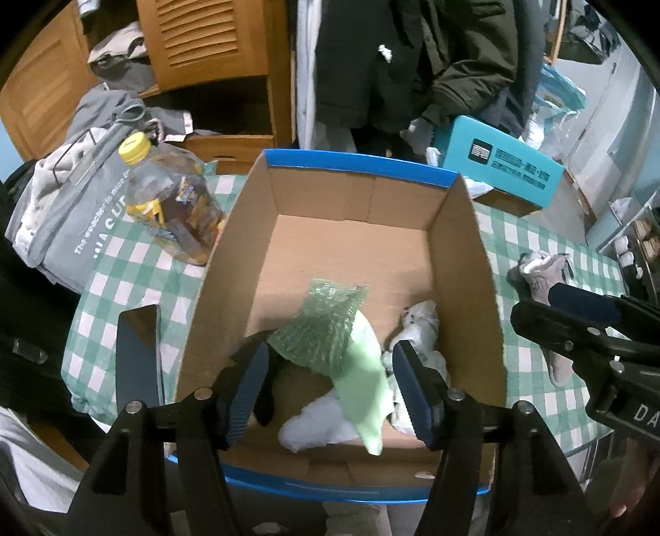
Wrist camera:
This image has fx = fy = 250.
Does the gap between the lens and the yellow-capped bottle located at 165,206 exceed 8 centimeters?
(A) No
(B) Yes
Answer:
(B) Yes
Give the depth of the light green cloth located at 365,384 relative to the camera.
(A) 21.0 centimeters
(B) 91.7 centimeters
(C) 191.8 centimeters
(D) 43.8 centimeters
Answer:
(A) 21.0 centimeters
As seen in the photo, which lies farther from the camera: the teal carton located at 503,165 or the open cardboard box located at 231,256?
(A) the teal carton
(B) the open cardboard box
Answer:
(A) the teal carton
distance from camera to the dark flat slab located at 138,355?
(A) 52.1 centimeters
(B) 24.4 centimeters
Answer:
(B) 24.4 centimeters
Tell me how far into the scene the spot at pixel 269,82 sits, measured from the camera.
(A) 110.0 centimeters
(B) 50.3 centimeters
(C) 23.0 centimeters
(D) 10.5 centimeters
Answer:
(B) 50.3 centimeters
the spot at pixel 210,270 or the spot at pixel 213,137 nearer to camera
(A) the spot at pixel 213,137
(B) the spot at pixel 210,270
Answer:
(B) the spot at pixel 210,270
Work out how far the spot at pixel 371,287 is from the camera's viewpoint.
(A) 29.9 centimeters
(B) 74.7 centimeters
(C) 18.9 centimeters
(D) 47.3 centimeters
Answer:
(A) 29.9 centimeters
